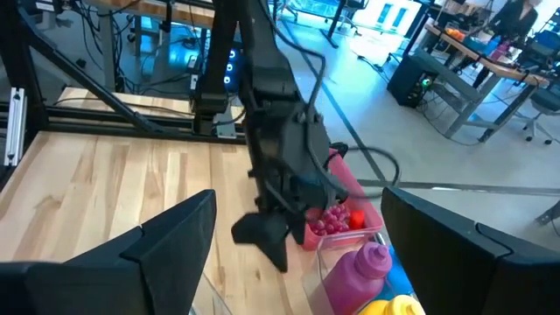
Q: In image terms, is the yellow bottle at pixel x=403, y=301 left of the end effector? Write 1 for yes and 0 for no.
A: 0
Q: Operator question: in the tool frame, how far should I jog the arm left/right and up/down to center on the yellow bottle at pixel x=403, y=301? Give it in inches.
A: 5.8 in to the right, 9.5 in down
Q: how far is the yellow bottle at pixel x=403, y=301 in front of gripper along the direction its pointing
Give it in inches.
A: 6.8 in
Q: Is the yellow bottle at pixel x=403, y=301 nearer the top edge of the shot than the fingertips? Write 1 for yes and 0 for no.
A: 0
